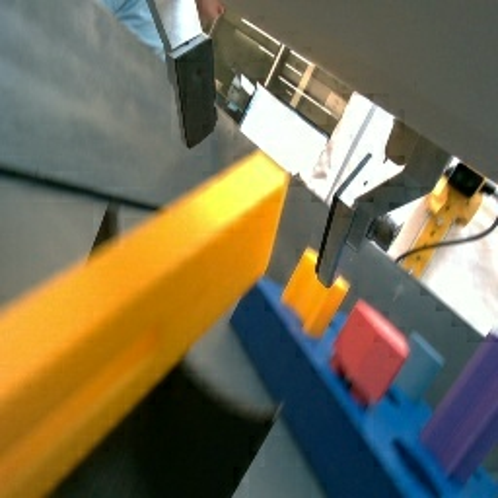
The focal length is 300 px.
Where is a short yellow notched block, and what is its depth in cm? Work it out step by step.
Position in the image: (316, 304)
Edge pixels: (290, 279), (337, 309)
Apparent span = √((337 − 290)² + (309 − 279)²) = 56 px
Physical span ≈ 5.5 cm
Depth = focal length × physical span ÷ apparent span = 300 × 5.5 ÷ 56 = 29.5 cm
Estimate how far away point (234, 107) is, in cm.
367.5
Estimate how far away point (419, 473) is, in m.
0.248
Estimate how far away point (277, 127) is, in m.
2.290
